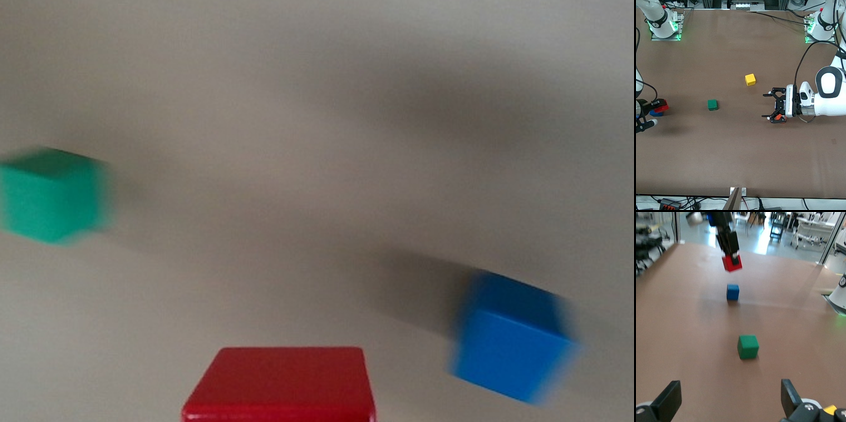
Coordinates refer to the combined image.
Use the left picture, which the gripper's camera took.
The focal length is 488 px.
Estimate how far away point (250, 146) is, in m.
0.31
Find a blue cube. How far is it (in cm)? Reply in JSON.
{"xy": [510, 335], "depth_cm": 25.7}
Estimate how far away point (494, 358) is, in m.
0.27
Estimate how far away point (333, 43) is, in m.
0.27
